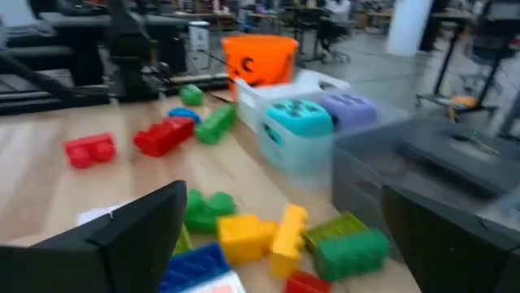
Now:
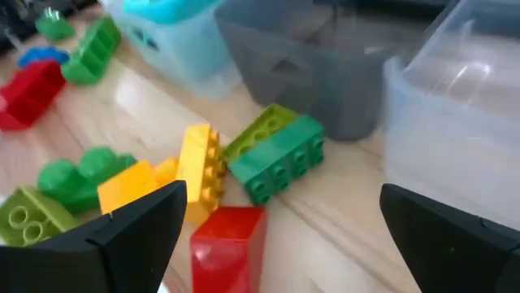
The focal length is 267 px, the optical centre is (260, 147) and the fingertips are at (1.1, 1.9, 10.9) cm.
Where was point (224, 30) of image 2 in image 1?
[337, 154]
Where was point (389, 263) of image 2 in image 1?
out of view
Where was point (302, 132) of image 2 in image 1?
[372, 241]
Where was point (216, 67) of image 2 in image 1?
[313, 171]
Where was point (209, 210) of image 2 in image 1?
[291, 267]
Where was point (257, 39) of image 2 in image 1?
[359, 167]
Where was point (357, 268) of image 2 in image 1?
out of view
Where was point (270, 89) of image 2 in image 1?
[351, 201]
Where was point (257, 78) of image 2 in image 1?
[344, 190]
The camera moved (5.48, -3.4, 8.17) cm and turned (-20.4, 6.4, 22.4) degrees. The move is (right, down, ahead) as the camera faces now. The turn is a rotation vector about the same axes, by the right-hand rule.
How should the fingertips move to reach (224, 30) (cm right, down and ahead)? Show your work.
Same point in image 1: (337, 154)
Lens distortion: small
Without the rotation = (337, 154) rotated by (20.4, -6.4, -22.4) degrees = (288, 33)
Parallax in x = 288 - 224 = 64 px
Pixels from centre = 288 - 260 = 28 px
Depth = (focal length * move right - pixels from centre * move ahead) / parallax = (267 * 5.48 - 28 * 8.17) / 64 = (1463.16 - 228.76) / 64 = 1234.4 / 64 = 19.3 cm
Right of the camera = (x - centre x) * depth / focal length = (224 - 260) * 19.3 / 267 = -2.6 cm
Down from the camera = (y - centre y) * depth / focal length = (30 - 147) * 19.3 / 267 = -8.5 cm
From the fingertips = (right, down, depth) - fingertips = (-2.6, -8.5, 19.3) - (1.1, 1.9, 10.9) = (-3.7, -10.4, 8.4) cm
Between the fingers? no
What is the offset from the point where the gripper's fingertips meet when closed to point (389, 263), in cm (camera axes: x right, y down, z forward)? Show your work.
Same point in image 1: out of view, so can't triangulate
Estimated depth ~ 14.7 cm
Right of the camera = (x - centre x) * depth / focal length = (389 - 260) * 14.7 / 267 = 7.1 cm
Down from the camera = (y - centre y) * depth / focal length = (263 - 147) * 14.7 / 267 = 6.4 cm
From the fingertips = (right, down, depth) - fingertips = (7.1, 6.4, 14.7) - (1.1, 1.9, 10.9) = (6.0, 4.5, 3.8) cm
Between the fingers? no
